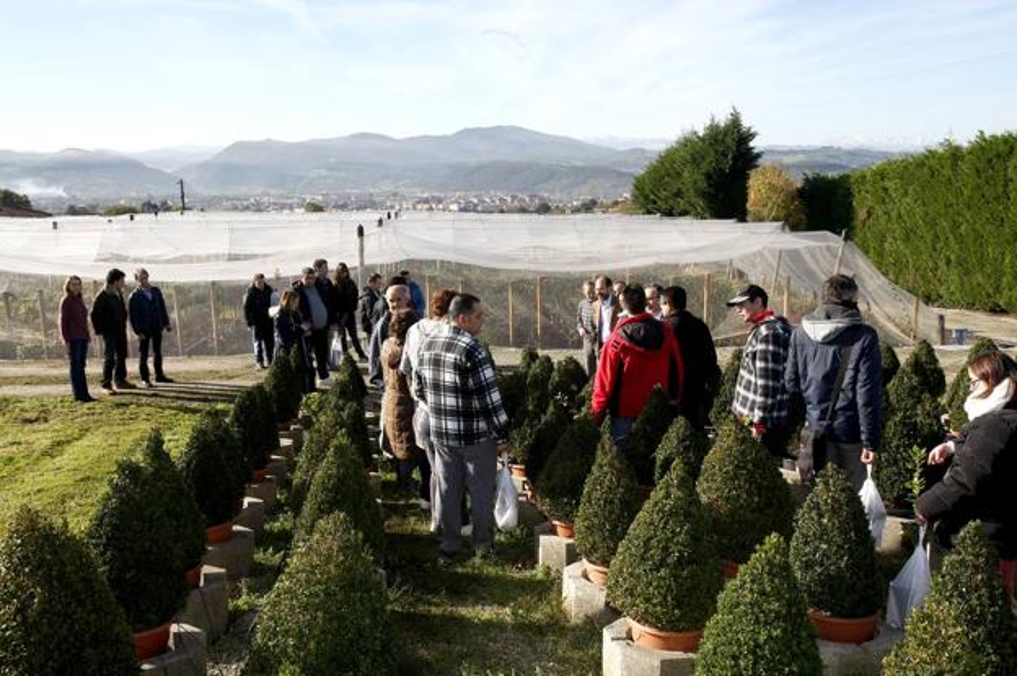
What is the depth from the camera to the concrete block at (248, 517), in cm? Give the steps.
Edge pixels: (249, 496), (236, 531)
Physical size across the line of sight ≈ 29.5 cm
Size in pixels = sqrt((249 - 236)^2 + (531 - 496)^2) = 37 px
Focal length ≈ 850 px
Depth = focal length * physical size / size in pixels = 850 * 29.5 / 37 = 677.7 cm
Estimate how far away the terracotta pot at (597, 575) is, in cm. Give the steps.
Edge pixels: (583, 562), (608, 571)
Physical size across the line of sight ≈ 16.2 cm
Size in pixels = sqrt((608 - 583)^2 + (571 - 562)^2) = 27 px
Depth = focal length * physical size / size in pixels = 850 * 16.2 / 27 = 510.0 cm
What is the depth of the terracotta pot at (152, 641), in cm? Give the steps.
Edge pixels: (134, 645), (170, 634)
Physical size across the line of sight ≈ 19.5 cm
Size in pixels = sqrt((170 - 134)^2 + (645 - 634)^2) = 38 px
Depth = focal length * physical size / size in pixels = 850 * 19.5 / 38 = 436.2 cm
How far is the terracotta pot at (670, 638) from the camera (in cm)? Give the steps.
Edge pixels: (628, 632), (700, 642)
Physical size across the line of sight ≈ 36.2 cm
Size in pixels = sqrt((700 - 628)^2 + (642 - 632)^2) = 73 px
Depth = focal length * physical size / size in pixels = 850 * 36.2 / 73 = 421.5 cm
